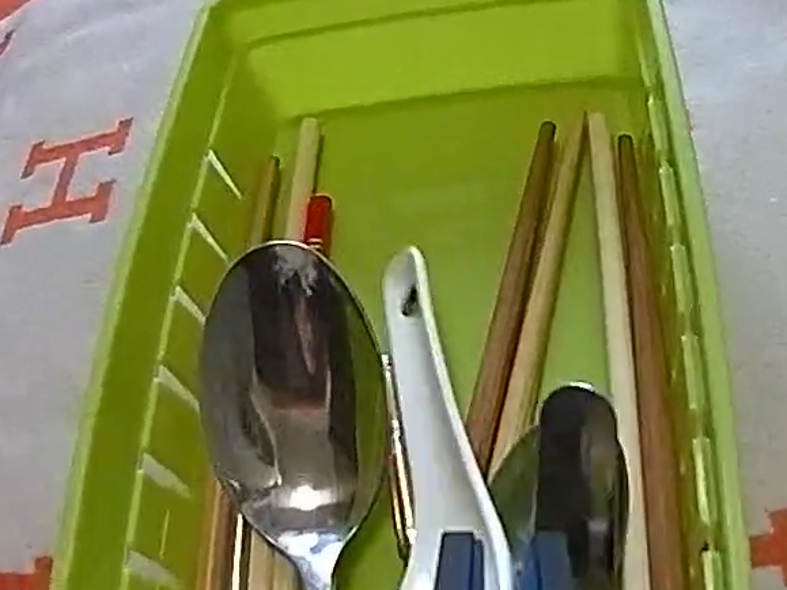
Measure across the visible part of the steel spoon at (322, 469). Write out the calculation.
Real size: about 3.4 cm
Edges: (220, 480), (385, 463)
Size in the image = sqrt((385 - 220)^2 + (480 - 463)^2) = 166 px
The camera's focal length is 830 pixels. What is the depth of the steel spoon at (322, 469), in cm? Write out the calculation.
Depth = focal length * real size / size in the image = 830 * 3.4 / 166 = 17.0 cm
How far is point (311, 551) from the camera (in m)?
0.158
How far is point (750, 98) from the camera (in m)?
0.217
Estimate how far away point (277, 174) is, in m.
0.222
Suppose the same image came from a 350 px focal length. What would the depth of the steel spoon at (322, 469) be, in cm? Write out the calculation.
Depth = focal length * real size / size in the image = 350 * 3.4 / 166 = 7.2 cm
